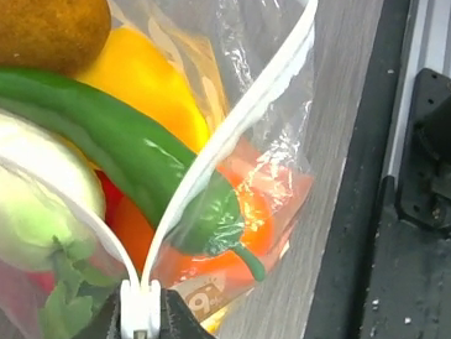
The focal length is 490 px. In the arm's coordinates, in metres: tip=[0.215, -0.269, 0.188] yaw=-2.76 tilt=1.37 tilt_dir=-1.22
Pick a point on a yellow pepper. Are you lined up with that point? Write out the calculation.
Yellow pepper: at (129, 69)
Spot straight below the gripper: (145, 298)
Offset right in the image ≈ -0.004 m
Offset up in the image ≈ 0.127 m
Image right, in the arm's axes = (cos(yaw), sin(yaw)) = (cos(-2.76), sin(-2.76)) = (-0.928, -0.372)
Image up, in the arm's axes = (-sin(yaw), cos(yaw)) = (0.372, -0.928)
Move = offset right × image right + offset up × image up = -0.004 × (-0.928, -0.372) + 0.127 × (0.372, -0.928) = (0.051, -0.116) m
Goal = tip + move = (0.215, -0.269) + (0.051, -0.116) = (0.266, -0.385) m
Distance to move = √(0.051² + (-0.116)²) = 0.127 m
Lined up (within 0.02 m)? 0.127 ≥ 0.02, so no
